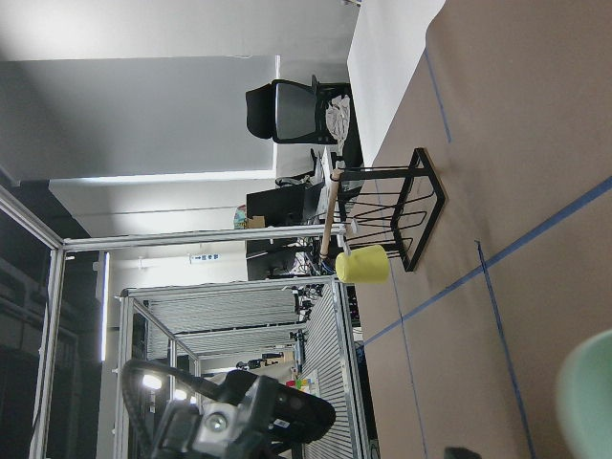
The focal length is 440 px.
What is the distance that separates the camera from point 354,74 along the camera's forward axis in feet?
5.554

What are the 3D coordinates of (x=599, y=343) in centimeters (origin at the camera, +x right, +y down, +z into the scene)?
(28.0, 11.1, 42.3)

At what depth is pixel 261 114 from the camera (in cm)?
335.2

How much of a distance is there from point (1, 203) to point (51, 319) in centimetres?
36.8

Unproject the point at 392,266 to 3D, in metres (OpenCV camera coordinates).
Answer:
(0.200, 0.090, 1.038)

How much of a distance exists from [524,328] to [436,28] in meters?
0.487

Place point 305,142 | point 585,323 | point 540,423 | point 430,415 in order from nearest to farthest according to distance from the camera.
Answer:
point 585,323
point 540,423
point 430,415
point 305,142

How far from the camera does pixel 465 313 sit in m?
0.692

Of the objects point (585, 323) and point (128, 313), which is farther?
point (128, 313)

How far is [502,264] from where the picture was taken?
58.0cm

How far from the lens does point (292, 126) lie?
11.105 ft

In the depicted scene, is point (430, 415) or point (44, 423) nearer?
point (430, 415)

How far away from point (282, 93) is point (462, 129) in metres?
2.744

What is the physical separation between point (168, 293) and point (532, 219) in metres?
1.936

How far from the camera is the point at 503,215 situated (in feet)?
1.869

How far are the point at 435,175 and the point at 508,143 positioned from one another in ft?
0.698

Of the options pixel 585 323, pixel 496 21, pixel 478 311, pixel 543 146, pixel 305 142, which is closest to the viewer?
pixel 585 323

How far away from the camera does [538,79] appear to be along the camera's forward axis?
19.01 inches

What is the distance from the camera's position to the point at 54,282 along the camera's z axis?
1.311 meters

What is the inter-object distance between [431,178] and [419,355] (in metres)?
0.375

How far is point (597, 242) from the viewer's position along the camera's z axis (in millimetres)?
417

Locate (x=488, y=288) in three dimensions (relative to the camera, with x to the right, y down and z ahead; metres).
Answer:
(0.253, 0.084, 0.619)

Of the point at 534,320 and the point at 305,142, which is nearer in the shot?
the point at 534,320
